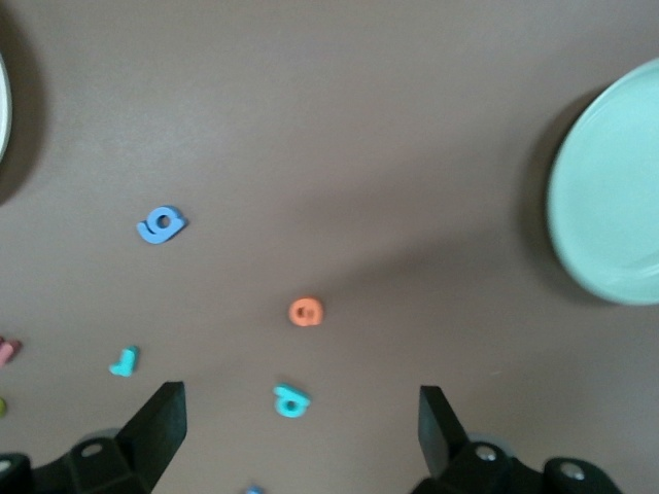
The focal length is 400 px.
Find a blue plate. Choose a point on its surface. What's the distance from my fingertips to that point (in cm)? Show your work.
Where the fingertips would meet: pixel (305, 393), depth ≈ 16.4 cm
Blue plate: pixel (602, 198), depth ≈ 33.7 cm
Ahead = object depth - fingertip depth = 33.7 - 16.4 = 17.3 cm
Right of the fingertips ≈ 24.2 cm
Down from the fingertips ≈ -10.3 cm
Total distance = √(ahead² + right² + down²) = √(17.3² + 24.2² + (-10.3)²) = 31.5 cm
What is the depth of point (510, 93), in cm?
31.8
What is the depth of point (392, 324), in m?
0.356
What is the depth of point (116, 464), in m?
0.102
